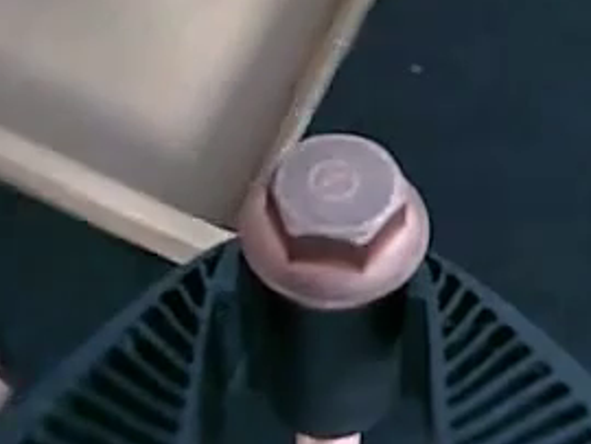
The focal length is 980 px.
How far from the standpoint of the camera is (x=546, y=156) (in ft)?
0.94

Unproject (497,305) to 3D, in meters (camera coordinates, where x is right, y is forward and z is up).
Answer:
(0.024, 0.115, -0.010)

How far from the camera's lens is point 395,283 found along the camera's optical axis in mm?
119

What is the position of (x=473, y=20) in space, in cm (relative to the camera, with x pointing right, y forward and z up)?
(5.4, 29.0, 6.0)

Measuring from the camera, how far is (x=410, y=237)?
12.0cm

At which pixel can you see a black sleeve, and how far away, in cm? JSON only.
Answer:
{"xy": [320, 370], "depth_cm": 12.8}

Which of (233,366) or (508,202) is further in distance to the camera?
(508,202)

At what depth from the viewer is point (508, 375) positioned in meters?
0.10

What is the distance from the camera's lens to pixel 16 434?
0.319ft

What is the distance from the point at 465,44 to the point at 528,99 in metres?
0.03

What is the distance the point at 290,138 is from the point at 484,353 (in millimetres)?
147

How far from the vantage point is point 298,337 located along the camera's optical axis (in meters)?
0.12

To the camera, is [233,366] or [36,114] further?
[36,114]

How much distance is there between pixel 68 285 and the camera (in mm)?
253

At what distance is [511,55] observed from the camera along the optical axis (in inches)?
11.45

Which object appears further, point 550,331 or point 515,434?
point 550,331

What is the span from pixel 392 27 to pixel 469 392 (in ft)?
0.64

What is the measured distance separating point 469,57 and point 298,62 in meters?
0.05

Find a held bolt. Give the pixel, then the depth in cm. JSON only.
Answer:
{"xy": [333, 211], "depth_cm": 11.5}
